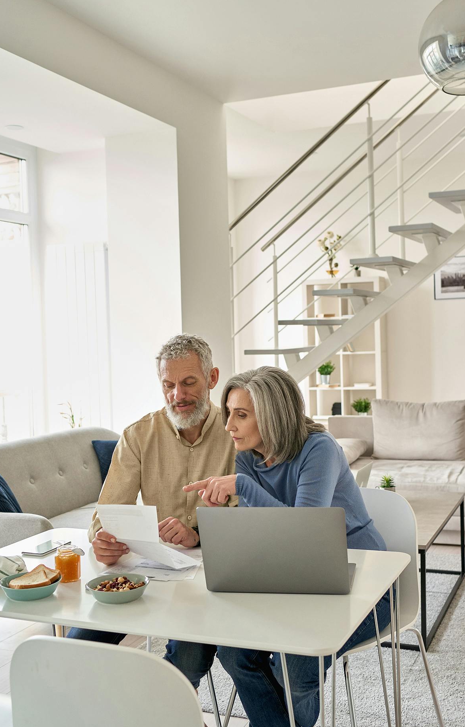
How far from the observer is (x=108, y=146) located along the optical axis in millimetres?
4468

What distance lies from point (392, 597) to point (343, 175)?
3.78 m

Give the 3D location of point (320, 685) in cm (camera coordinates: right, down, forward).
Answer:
(16, 60, 137)

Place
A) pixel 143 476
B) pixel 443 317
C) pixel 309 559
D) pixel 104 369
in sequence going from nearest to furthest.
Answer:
pixel 309 559 → pixel 143 476 → pixel 104 369 → pixel 443 317

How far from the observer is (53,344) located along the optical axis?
5.55 meters

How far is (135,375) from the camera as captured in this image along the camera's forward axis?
4.41 m

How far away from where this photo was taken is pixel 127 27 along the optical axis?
3528 mm

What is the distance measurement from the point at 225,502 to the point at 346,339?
3420 millimetres

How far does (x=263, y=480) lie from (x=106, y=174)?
3.01 m

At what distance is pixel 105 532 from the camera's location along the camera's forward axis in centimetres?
183

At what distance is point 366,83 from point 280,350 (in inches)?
72.7

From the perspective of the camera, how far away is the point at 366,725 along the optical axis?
2430mm

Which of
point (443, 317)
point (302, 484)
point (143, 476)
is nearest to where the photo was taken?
point (302, 484)

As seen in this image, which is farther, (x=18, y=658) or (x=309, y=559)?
(x=309, y=559)

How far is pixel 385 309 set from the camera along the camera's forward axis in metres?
4.97

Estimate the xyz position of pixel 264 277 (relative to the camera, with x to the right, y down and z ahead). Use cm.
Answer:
(35, -92, 782)

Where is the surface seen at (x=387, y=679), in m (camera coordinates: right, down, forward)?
(0.58, 1.19, 2.77)

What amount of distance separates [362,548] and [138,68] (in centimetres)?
294

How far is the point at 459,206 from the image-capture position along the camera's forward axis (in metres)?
5.36

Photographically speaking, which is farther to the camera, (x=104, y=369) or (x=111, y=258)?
(x=104, y=369)

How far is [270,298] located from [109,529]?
624 cm

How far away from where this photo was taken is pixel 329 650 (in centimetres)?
127

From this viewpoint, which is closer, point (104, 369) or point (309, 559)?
point (309, 559)
